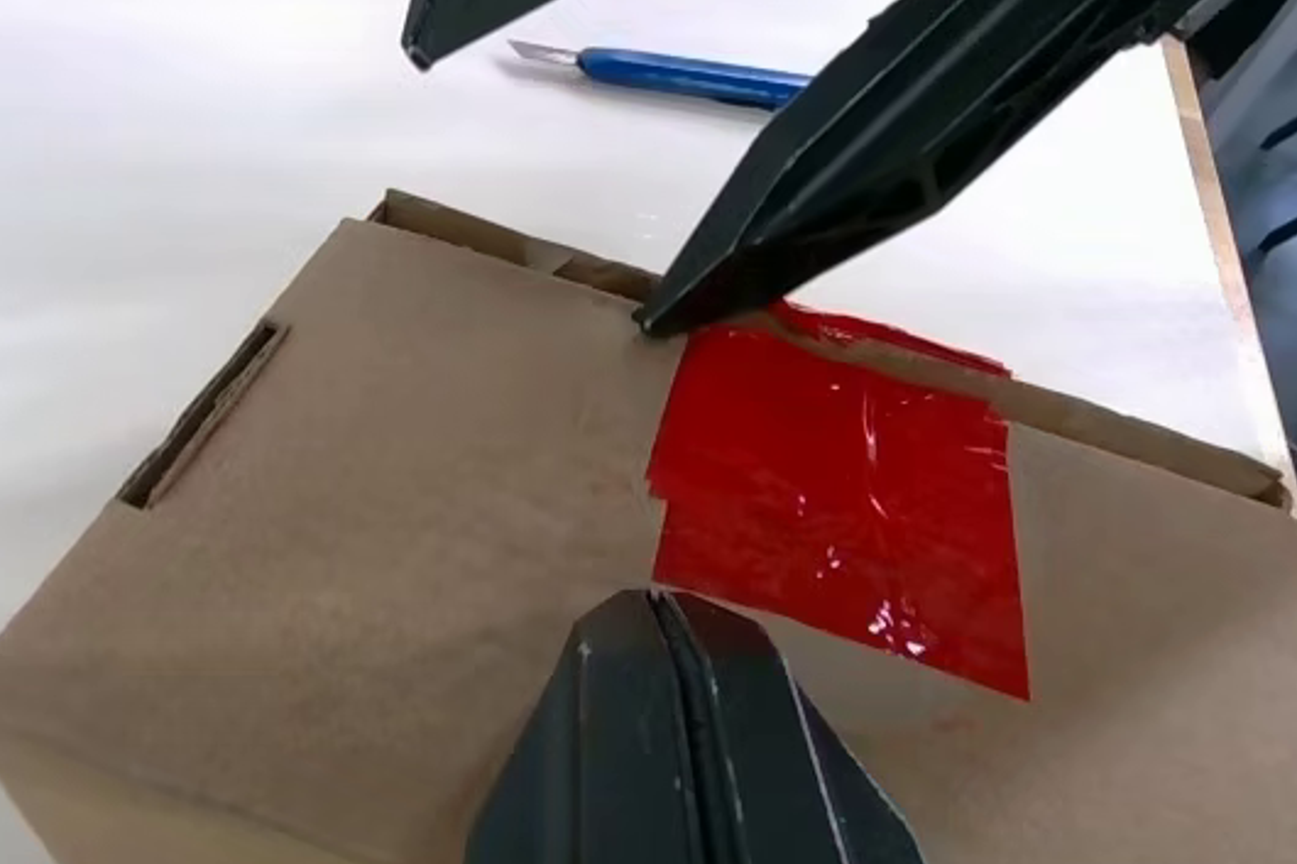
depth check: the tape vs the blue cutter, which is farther the blue cutter
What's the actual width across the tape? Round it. approximately 5 cm
